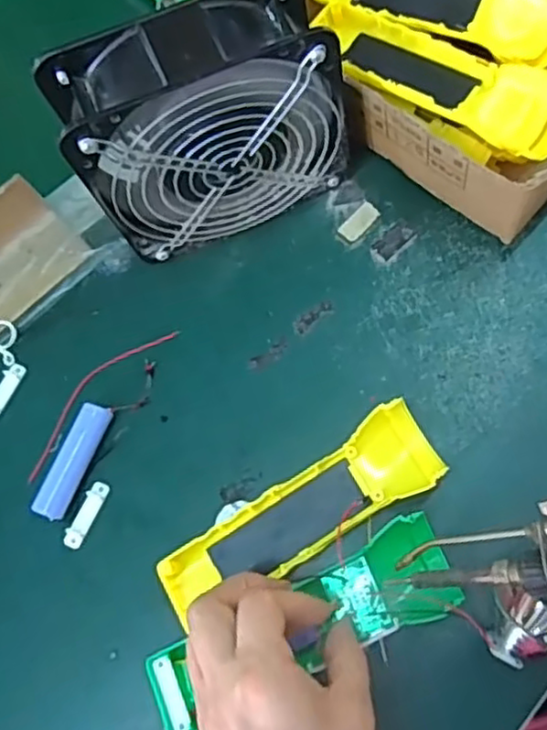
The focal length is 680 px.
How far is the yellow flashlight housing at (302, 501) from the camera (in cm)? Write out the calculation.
Endpoints: (169, 602), (424, 432)
Actual size ≈ 17.3 cm
Size in the image = √((424 − 169)² + (602 − 432)²) = 306 px
Depth = focal length × actual size ÷ size in the image = 680 × 17.3 ÷ 306 = 38.4 cm
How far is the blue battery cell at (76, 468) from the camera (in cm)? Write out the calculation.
Endpoints: (99, 406), (44, 518)
Actual size ≈ 7.3 cm
Size in the image = √((99 − 44)² + (518 − 406)²) = 125 px
Depth = focal length × actual size ÷ size in the image = 680 × 7.3 ÷ 125 = 39.7 cm
